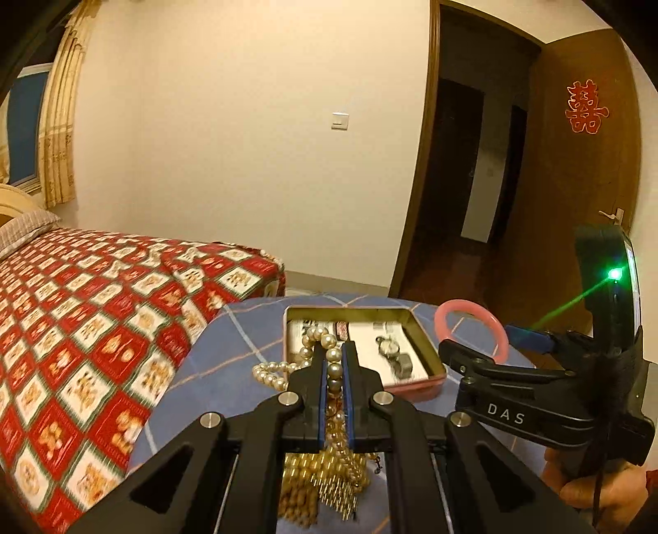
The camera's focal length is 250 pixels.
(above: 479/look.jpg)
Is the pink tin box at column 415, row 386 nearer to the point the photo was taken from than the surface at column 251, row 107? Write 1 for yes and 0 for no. 1
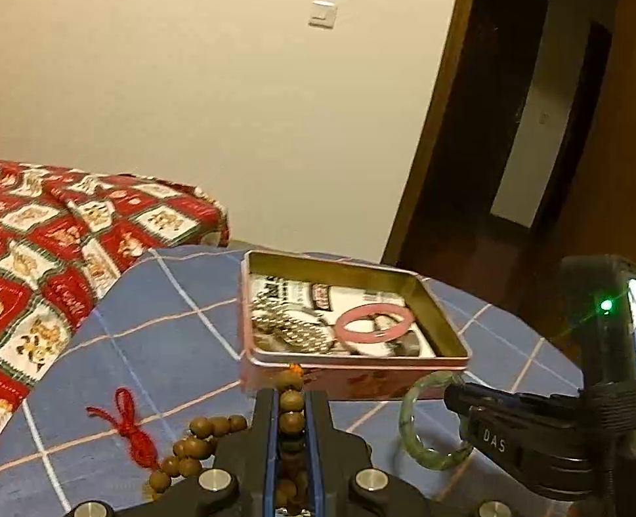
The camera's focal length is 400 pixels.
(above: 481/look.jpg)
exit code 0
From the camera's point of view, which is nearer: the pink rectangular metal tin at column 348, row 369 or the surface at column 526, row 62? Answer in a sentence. Comparing the pink rectangular metal tin at column 348, row 369 with the surface at column 526, row 62, the nearer to the camera is the pink rectangular metal tin at column 348, row 369.
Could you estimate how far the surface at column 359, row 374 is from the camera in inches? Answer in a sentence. Seen from the camera, the surface at column 359, row 374 lies at a depth of 12.2in.
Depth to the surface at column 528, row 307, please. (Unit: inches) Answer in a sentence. In this image, the depth of the surface at column 528, row 307 is roughly 72.2in.
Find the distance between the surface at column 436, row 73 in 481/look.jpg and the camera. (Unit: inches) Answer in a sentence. The distance from the camera to the surface at column 436, row 73 in 481/look.jpg is 51.5in.
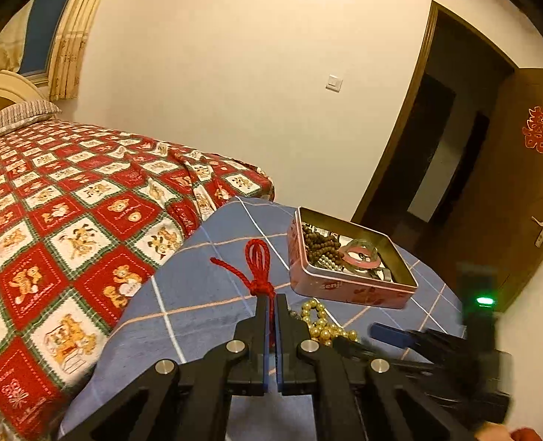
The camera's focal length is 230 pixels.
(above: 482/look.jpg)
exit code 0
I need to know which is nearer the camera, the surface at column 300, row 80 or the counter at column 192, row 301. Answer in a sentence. Weighing the surface at column 300, row 80 against the counter at column 192, row 301 for camera distance, the nearer is the counter at column 192, row 301.
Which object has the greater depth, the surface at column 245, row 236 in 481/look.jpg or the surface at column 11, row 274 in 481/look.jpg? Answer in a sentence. Checking the surface at column 245, row 236 in 481/look.jpg against the surface at column 11, row 274 in 481/look.jpg, the farther from the camera turns out to be the surface at column 245, row 236 in 481/look.jpg.
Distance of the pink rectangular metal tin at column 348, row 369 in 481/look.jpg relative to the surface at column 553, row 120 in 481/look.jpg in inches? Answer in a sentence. The distance separating the surface at column 553, row 120 in 481/look.jpg and the pink rectangular metal tin at column 348, row 369 in 481/look.jpg is roughly 131.8in.
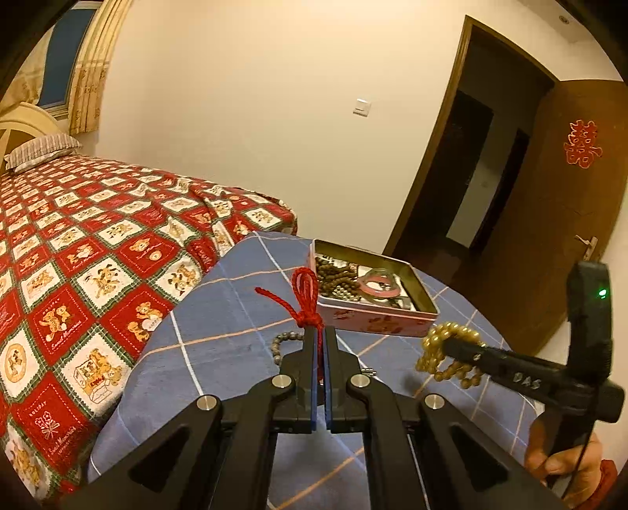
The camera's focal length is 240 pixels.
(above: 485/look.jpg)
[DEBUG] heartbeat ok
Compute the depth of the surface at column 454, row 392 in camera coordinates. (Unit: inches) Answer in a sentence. The depth at the surface at column 454, row 392 is 10.3in.
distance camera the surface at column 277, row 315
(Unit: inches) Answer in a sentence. From the lens, the surface at column 277, row 315 is about 12.0in away.
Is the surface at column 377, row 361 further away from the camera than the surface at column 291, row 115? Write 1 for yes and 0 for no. 0
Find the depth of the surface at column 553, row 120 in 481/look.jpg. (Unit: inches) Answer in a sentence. From the lens, the surface at column 553, row 120 in 481/look.jpg is about 108.7in away.
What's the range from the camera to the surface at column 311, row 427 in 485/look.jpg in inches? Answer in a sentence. The range from the camera to the surface at column 311, row 427 in 485/look.jpg is 2.6in.
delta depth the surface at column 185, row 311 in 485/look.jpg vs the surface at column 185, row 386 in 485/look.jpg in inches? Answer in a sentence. From the viewpoint, the surface at column 185, row 311 in 485/look.jpg is farther than the surface at column 185, row 386 in 485/look.jpg by approximately 2.9in.
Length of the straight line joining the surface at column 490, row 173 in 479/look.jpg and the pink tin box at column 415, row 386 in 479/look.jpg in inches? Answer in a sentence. The vector from the surface at column 490, row 173 in 479/look.jpg to the pink tin box at column 415, row 386 in 479/look.jpg has a length of 128.5in.
